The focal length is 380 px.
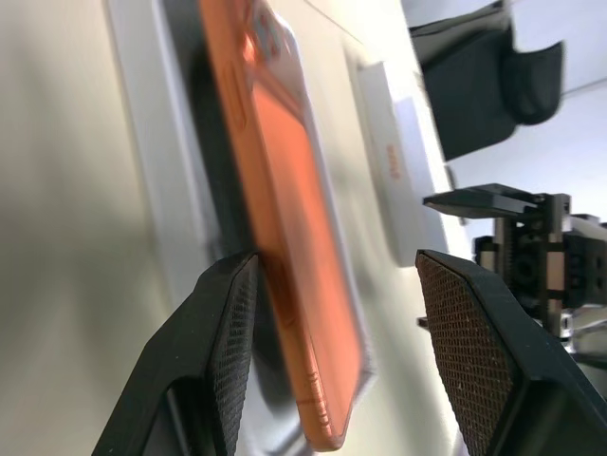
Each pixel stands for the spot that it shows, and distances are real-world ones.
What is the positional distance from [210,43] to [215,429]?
9.6 cm

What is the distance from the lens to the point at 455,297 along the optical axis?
7.9 cm

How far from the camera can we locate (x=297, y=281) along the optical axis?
4.07 inches

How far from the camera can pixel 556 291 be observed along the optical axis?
0.626 ft

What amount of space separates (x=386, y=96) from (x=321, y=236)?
0.245 meters

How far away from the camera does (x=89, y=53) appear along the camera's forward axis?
0.101m

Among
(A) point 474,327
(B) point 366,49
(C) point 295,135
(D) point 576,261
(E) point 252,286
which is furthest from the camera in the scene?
(B) point 366,49

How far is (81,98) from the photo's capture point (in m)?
0.096

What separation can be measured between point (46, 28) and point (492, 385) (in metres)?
0.127

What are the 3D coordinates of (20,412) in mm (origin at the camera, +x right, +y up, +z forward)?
(-53, -34, 70)

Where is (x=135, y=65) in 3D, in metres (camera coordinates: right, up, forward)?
(-0.050, 0.049, 0.110)

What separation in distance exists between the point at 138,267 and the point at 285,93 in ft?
0.271

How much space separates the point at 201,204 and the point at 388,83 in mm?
283

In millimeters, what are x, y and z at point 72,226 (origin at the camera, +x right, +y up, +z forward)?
(-54, 1, 86)

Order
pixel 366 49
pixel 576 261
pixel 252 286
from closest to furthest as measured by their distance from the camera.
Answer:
pixel 252 286, pixel 576 261, pixel 366 49

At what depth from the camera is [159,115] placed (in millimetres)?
111

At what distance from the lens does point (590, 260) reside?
186mm

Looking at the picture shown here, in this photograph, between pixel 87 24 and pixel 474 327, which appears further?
pixel 87 24

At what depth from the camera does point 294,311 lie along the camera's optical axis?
0.337 feet

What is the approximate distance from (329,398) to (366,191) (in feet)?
0.682

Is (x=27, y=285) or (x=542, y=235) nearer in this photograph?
(x=27, y=285)

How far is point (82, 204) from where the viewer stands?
89mm

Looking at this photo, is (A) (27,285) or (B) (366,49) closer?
(A) (27,285)
